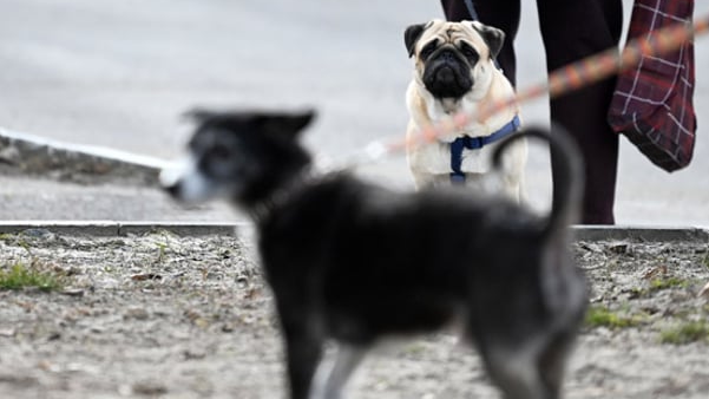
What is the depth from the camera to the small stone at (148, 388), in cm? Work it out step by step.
Edges: (132, 389), (167, 389)
True span across the view ≈ 9.7 cm
Apparent span = 167 − 132 = 35 px
Focal length ≈ 3630 px
Distance = focal length × true span ÷ apparent span = 3630 × 9.7 ÷ 35 = 1006.0 cm
